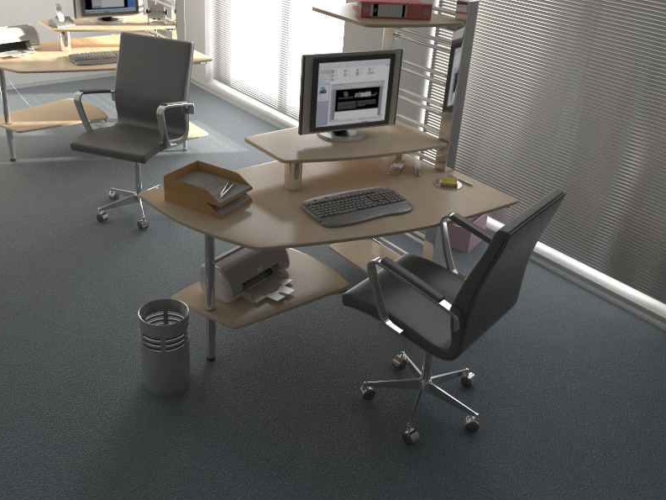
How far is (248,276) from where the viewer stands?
3.41 meters

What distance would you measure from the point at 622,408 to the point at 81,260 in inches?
114

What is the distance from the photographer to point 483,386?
135 inches

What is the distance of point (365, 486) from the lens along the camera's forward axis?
9.34ft

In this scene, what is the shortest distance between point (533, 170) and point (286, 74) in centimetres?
252

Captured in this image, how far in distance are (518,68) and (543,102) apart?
10.3 inches

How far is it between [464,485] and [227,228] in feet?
4.48

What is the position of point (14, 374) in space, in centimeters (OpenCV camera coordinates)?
(-140, 55, 328)

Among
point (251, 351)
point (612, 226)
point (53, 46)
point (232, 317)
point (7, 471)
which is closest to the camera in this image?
point (7, 471)

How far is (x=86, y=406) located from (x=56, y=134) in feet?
10.9

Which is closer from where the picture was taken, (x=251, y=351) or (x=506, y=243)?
(x=506, y=243)

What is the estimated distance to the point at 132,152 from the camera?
4.20 meters

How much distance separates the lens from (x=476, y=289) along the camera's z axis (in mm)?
2615

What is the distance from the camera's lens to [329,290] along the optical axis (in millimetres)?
3530

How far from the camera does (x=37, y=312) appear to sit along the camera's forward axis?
12.1ft

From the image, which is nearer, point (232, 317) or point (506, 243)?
point (506, 243)

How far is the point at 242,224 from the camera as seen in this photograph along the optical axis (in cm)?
308

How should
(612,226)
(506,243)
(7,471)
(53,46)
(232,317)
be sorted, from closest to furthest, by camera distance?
1. (506,243)
2. (7,471)
3. (232,317)
4. (612,226)
5. (53,46)

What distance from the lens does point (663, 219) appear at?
387cm

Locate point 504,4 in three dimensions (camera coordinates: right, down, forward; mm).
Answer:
(992, -1420, 4284)

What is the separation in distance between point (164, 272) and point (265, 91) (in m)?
2.80

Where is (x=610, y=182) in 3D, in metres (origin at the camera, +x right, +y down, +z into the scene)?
(1.51, -0.37, 4.05)

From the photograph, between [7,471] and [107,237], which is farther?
[107,237]
